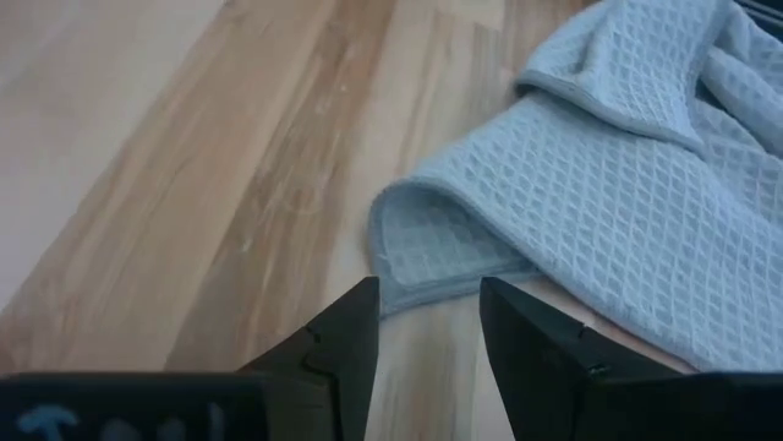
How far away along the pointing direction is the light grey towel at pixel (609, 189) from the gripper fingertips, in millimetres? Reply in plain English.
The forward distance from the fingertips along the approach axis to the light grey towel at pixel (609, 189) is 62 mm.

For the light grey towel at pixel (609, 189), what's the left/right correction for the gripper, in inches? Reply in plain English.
In the left-right direction, the light grey towel at pixel (609, 189) is displaced from the claw by 3.1 in to the right.

